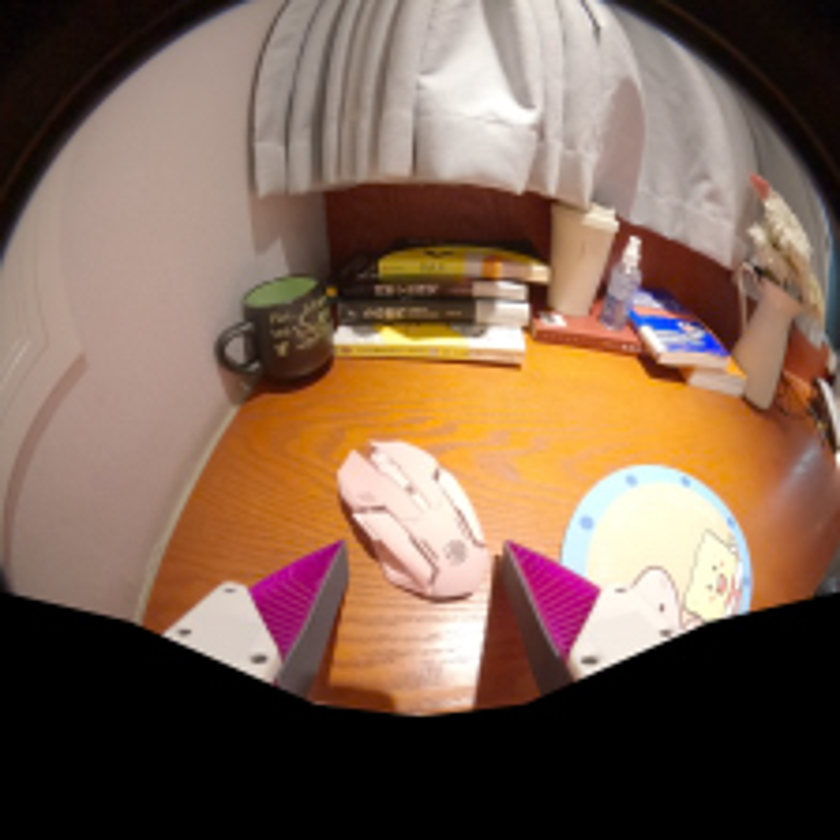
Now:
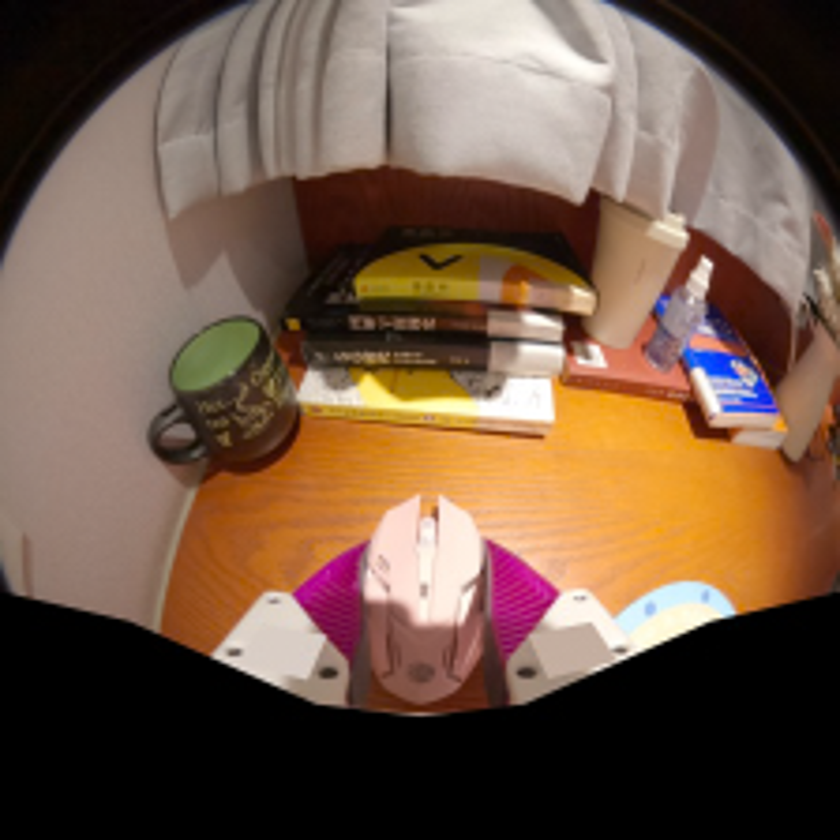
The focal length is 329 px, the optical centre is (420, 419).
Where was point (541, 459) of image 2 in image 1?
[519, 380]
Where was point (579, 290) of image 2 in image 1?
[537, 267]
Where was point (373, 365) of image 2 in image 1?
[390, 320]
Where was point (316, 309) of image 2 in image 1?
[349, 282]
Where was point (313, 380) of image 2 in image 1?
[344, 330]
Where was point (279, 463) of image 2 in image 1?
[314, 385]
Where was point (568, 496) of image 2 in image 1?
[542, 401]
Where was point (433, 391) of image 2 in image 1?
[435, 335]
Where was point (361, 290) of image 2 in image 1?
[383, 269]
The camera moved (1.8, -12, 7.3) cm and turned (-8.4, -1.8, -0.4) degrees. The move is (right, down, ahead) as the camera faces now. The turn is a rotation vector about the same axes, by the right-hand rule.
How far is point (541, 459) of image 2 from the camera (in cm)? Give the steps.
Match in image 1: (519, 380)
Lens distortion: small
With the camera's turn undone = (519, 380) rotated by (8.4, 1.8, 0.4) degrees = (534, 330)
Disparity in y = 330 - 459 = -129 px
Pixels from centre = 330 - 419 = -89 px
Depth = (focal length × move down - pixels from centre × move ahead) / disparity = (329 × (-12) - (-89) × 7.3) / (-129) = (-3948 - (-649.7)) / (-129) = -3298.3 / (-129) = 25.6 cm
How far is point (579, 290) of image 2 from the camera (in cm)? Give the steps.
Match in image 1: (537, 267)
Lens distortion: too large to triangulate
Depth by eye ≈ 23.2 cm
